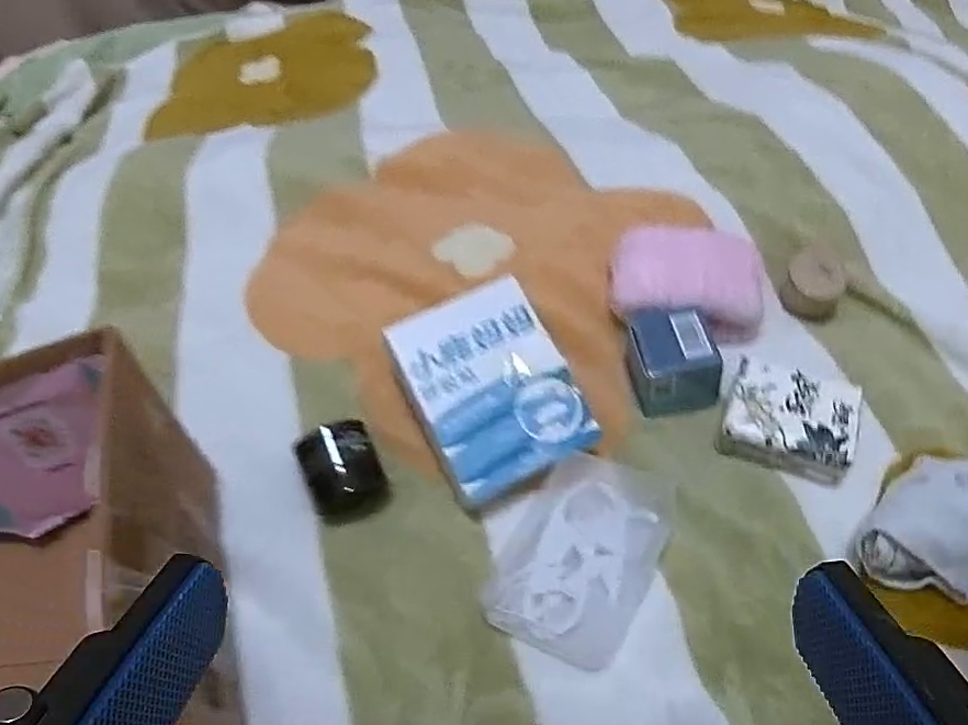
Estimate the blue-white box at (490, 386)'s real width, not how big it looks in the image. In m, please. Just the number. 0.067
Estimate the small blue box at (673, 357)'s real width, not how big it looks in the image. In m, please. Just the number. 0.043
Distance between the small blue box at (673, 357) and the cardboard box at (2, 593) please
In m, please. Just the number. 0.347
